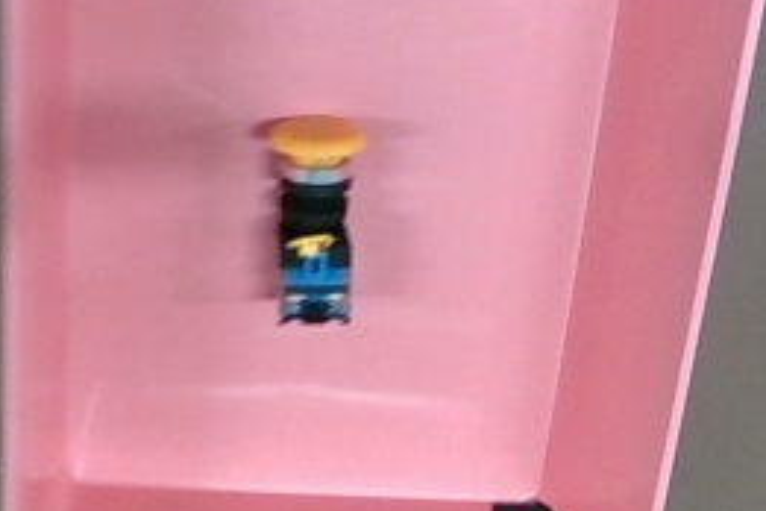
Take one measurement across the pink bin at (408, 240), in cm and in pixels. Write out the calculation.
Actual span ≈ 24.7 cm
Opposite edges: (3, 220), (712, 255)
Span in pixels = √((712 − 3)² + (255 − 220)²) = 710 px
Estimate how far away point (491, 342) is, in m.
0.502
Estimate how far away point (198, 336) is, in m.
0.500
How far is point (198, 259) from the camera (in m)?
0.488
